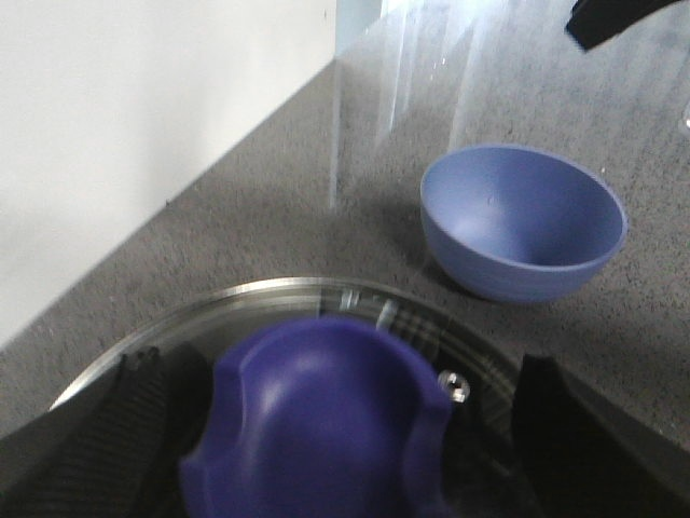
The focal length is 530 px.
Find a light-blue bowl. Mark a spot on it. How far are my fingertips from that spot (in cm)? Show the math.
Where the fingertips would meet: at (343, 388), depth ≈ 11.6 cm
Light-blue bowl: at (521, 223), depth ≈ 45.7 cm
Forward = object depth − fingertip depth = 45.7 − 11.6 = 34.1 cm
Right of the fingertips ≈ 15.1 cm
Down from the fingertips ≈ -4.5 cm
Distance = √(forward² + right² + down²) = √(34.1² + 15.1² + (-4.5)²) = 37.6 cm
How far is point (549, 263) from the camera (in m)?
0.43
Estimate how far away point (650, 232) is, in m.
0.48
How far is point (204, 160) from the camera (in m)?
0.51
